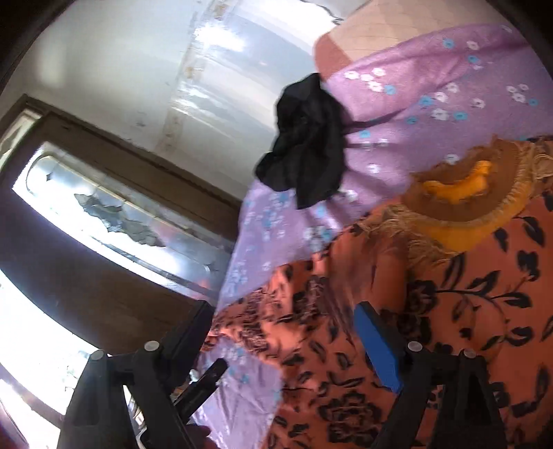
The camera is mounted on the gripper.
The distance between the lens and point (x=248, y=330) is 0.326 m.
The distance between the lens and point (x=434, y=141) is 0.204 m.
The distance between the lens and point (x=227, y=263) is 1.032 m.
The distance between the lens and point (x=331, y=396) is 0.154 m.
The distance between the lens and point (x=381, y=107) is 0.312 m.
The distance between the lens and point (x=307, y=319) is 0.230 m.
